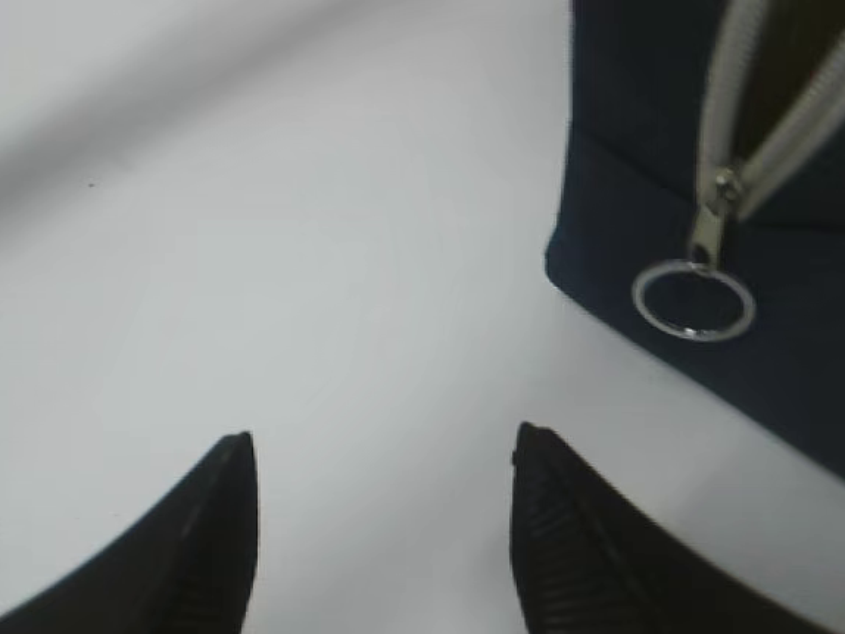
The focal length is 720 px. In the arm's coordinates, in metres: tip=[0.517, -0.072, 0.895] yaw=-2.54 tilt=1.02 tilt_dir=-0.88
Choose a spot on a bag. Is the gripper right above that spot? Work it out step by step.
Bag: at (714, 103)
Spot straight below the gripper: (437, 632)
Gap right in the picture ≈ 0.073 m
Gap up in the picture ≈ 0.077 m
Picture right, in the arm's axes = (cos(yaw), sin(yaw)) = (cos(-2.54), sin(-2.54)) = (-0.824, -0.566)
Picture up, in the arm's axes = (-sin(yaw), cos(yaw)) = (0.566, -0.824)
Move = gap right × picture right + gap up × picture up = 0.073 × (-0.824, -0.566) + 0.077 × (0.566, -0.824) = (-0.017, -0.105) m
New position = tip + move = (0.517, -0.072) + (-0.017, -0.105) = (0.500, -0.177) m
Distance to move = √((-0.017)² + (-0.105)²) = 0.106 m
Lined up (within 0.02 m)? 0.106 ≥ 0.02, so no
